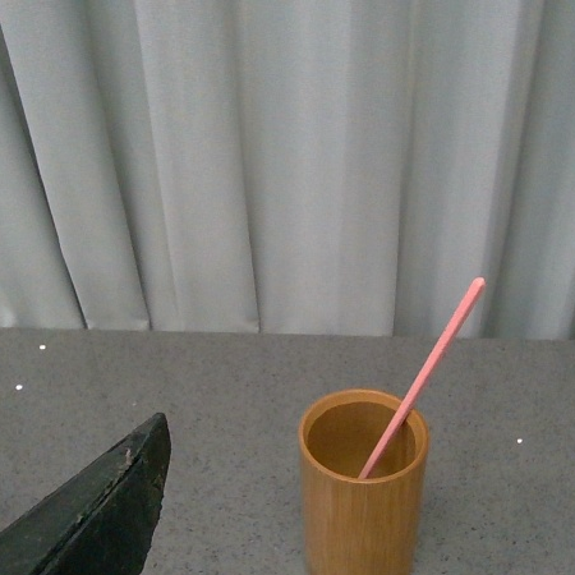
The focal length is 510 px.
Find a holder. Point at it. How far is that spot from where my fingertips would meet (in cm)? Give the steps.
Where the fingertips would meet: pixel (366, 427), depth: about 10.0 cm
Holder: pixel (363, 502), depth: about 29.1 cm
Ahead = object depth - fingertip depth = 29.1 - 10.0 = 19.1 cm
Right of the fingertips: about 1.3 cm
Down from the fingertips: about 8.6 cm
Distance = sqrt(ahead^2 + right^2 + down^2) = sqrt(19.1^2 + 1.3^2 + 8.6^2) = 21.0 cm
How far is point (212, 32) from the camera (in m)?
0.472
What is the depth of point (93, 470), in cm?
8.0
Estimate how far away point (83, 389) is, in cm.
55.2
